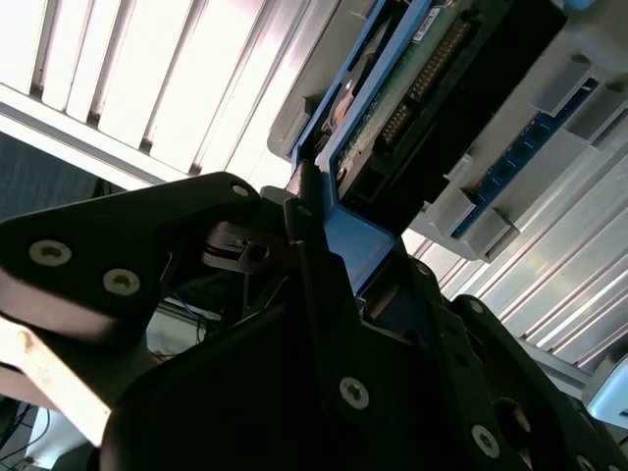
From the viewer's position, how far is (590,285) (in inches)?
14.16

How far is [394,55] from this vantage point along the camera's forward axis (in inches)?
5.20

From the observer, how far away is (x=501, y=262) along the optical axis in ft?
1.133

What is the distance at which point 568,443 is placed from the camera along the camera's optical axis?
0.262 ft

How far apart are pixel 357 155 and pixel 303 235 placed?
0.040 meters

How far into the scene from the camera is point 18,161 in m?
1.170

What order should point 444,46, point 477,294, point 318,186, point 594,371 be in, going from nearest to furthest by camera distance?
point 444,46 → point 318,186 → point 477,294 → point 594,371

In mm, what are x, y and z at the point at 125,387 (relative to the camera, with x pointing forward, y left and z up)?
(63, 31, -25)

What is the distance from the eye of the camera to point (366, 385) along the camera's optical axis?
0.220ft

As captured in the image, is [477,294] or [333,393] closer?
[333,393]

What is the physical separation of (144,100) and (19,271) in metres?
0.248

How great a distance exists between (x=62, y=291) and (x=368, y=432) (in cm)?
5.4

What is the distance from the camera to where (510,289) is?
36.2 cm

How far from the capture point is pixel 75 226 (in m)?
0.074

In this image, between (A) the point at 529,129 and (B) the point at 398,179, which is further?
(A) the point at 529,129

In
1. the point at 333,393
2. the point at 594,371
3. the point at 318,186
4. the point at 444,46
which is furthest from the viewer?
the point at 594,371

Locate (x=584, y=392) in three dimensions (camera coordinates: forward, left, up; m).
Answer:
(0.407, -0.288, -0.168)

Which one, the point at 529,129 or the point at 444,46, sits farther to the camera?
the point at 529,129

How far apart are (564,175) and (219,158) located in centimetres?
27.1

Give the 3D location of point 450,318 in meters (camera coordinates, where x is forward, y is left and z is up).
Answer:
(0.097, -0.034, -0.021)

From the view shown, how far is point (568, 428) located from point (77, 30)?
1.056 ft

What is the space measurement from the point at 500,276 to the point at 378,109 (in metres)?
0.282

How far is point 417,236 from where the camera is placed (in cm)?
33.2
